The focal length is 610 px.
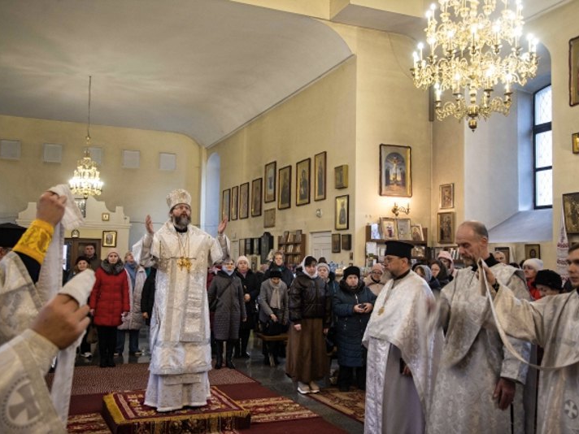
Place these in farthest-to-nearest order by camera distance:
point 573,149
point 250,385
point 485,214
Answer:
point 485,214 → point 573,149 → point 250,385

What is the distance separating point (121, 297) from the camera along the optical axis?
1019cm

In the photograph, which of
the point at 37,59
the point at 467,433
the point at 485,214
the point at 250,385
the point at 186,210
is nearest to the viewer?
the point at 467,433

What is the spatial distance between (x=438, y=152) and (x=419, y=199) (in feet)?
4.19

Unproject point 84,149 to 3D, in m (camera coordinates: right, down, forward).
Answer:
(-8.49, -2.81, 25.50)

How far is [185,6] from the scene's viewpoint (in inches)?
570

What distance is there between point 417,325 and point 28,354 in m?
3.86

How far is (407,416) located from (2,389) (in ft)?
13.4

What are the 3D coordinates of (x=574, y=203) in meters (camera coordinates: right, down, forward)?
(5.26, -0.25, 11.28)

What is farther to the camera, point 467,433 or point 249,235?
point 249,235

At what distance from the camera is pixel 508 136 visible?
14983 mm

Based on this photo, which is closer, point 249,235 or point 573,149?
point 573,149

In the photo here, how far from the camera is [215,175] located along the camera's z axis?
2664cm

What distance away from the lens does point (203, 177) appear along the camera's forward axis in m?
26.9

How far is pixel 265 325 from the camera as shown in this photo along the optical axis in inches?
427

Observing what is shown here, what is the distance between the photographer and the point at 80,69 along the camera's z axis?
62.6 ft

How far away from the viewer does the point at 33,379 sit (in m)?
1.79

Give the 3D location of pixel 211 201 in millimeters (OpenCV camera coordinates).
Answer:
(-3328, -680, 26381)

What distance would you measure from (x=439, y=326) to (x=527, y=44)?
10.7 m

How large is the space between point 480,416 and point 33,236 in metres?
3.09

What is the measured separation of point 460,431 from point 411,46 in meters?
13.1

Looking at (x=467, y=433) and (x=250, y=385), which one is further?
(x=250, y=385)

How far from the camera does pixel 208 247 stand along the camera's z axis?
22.9 feet
